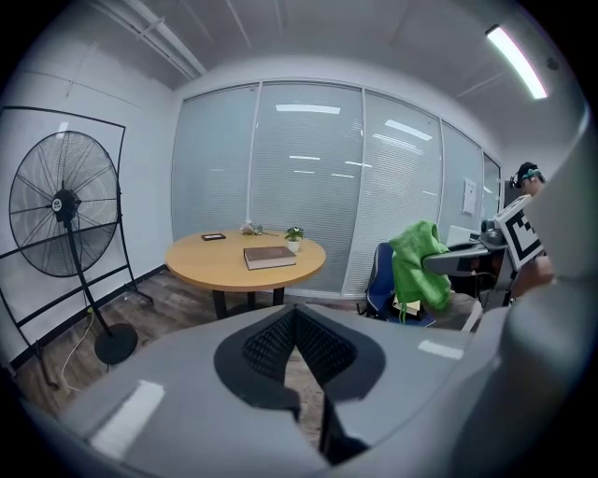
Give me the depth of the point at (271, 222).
It's about 139.4 centimeters away.
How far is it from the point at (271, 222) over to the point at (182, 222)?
I'd say 111.1 centimeters.
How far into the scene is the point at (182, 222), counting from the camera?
I'd say 140.4 centimeters.
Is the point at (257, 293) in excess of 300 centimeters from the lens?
No.
